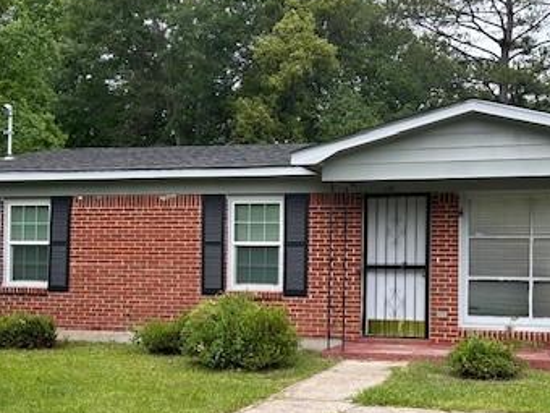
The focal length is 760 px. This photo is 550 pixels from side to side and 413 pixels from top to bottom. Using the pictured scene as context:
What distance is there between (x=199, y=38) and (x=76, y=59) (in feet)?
17.1

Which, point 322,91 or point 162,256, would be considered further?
point 322,91

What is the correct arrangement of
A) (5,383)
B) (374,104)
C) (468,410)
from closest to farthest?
(468,410), (5,383), (374,104)

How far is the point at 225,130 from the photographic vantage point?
103 ft

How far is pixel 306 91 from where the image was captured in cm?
2898

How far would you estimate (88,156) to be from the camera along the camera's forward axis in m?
13.6

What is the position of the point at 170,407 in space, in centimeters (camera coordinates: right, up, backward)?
(-92, -177, -668)

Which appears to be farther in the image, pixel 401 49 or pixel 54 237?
pixel 401 49

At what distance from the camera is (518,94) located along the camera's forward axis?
28.4 meters

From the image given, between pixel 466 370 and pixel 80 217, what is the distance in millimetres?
6610

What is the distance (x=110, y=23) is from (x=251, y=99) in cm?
695

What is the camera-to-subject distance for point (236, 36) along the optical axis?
3101cm

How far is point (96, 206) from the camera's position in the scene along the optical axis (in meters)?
11.9

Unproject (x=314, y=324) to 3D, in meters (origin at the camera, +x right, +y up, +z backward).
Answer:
(0.56, -1.67, -10.62)

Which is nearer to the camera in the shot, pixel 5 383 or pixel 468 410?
pixel 468 410

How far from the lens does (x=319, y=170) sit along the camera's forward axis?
33.6 ft

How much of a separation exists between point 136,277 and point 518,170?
19.3 feet

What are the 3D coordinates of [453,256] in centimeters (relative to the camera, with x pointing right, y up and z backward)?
(245, -68, -1017)

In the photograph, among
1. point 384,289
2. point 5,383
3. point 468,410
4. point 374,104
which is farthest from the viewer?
point 374,104

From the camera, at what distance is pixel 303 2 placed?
98.3 ft

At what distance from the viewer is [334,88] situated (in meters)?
28.9

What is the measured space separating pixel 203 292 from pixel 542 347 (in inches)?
192

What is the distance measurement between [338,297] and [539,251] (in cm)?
283
